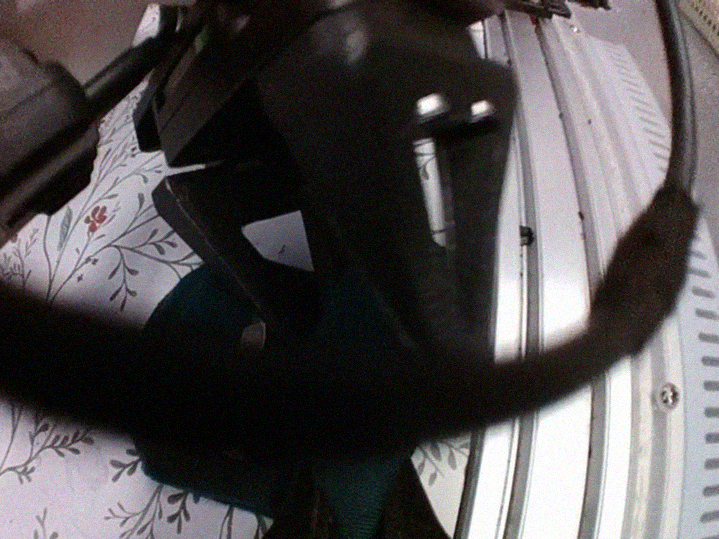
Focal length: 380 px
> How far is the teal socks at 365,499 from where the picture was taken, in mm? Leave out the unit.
66
